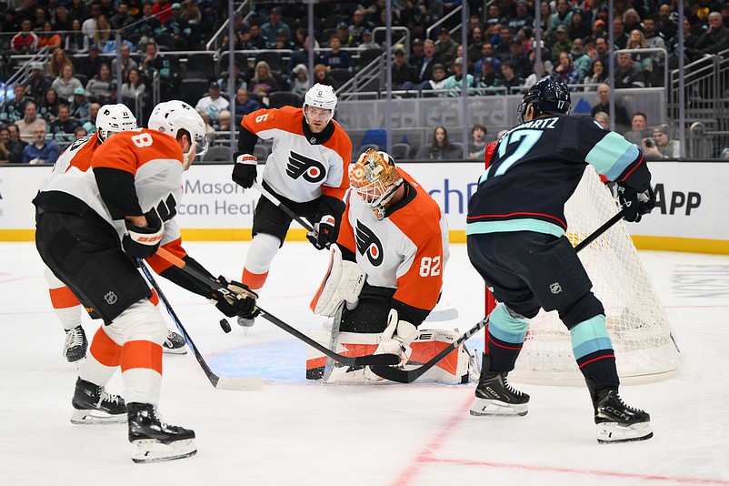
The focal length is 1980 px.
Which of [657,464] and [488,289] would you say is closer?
[657,464]

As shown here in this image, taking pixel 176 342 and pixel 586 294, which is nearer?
pixel 586 294

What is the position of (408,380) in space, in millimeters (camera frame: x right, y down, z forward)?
(148, 463, 6641)

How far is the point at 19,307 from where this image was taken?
34.2 feet

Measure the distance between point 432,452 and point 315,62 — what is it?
511 inches

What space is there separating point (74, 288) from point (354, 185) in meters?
1.65

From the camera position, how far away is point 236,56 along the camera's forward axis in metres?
18.0

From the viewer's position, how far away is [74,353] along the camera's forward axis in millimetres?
7520

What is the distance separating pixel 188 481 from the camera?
15.6ft

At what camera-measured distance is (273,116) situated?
30.7 ft

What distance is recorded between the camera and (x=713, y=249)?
14.3 m

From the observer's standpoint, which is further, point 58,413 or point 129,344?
point 58,413

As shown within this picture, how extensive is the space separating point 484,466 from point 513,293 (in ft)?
2.78

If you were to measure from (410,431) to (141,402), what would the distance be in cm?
96

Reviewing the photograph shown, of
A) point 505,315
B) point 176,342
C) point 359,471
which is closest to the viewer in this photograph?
point 359,471

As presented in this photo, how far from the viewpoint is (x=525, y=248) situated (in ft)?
17.4

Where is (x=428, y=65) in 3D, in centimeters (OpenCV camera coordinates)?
(59, -162, 1814)

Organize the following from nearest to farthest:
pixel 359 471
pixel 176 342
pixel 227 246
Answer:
pixel 359 471, pixel 176 342, pixel 227 246

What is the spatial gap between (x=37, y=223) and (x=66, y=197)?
226mm

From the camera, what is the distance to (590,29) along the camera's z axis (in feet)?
58.0

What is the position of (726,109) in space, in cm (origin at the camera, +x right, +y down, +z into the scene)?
(275, -101, 1501)

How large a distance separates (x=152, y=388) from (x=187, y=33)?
16022mm

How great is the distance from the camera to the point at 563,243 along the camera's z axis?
532 centimetres
